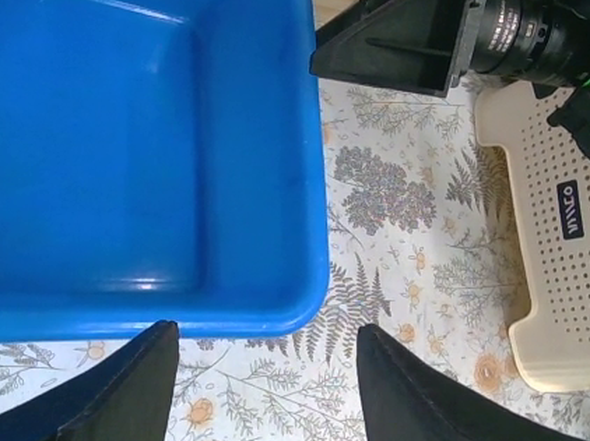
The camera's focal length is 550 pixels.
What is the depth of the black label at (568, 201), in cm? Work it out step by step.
Physical span ≈ 5.6 cm
Opposite edges: (566, 182), (573, 237)
Span in the image = sqrt((573 - 566)^2 + (237 - 182)^2) = 55 px
Depth = focal length * physical span / span in the image = 550 * 5.6 / 55 = 56.0 cm
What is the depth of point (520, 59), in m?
0.353
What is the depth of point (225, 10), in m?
0.441
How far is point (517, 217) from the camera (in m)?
0.583
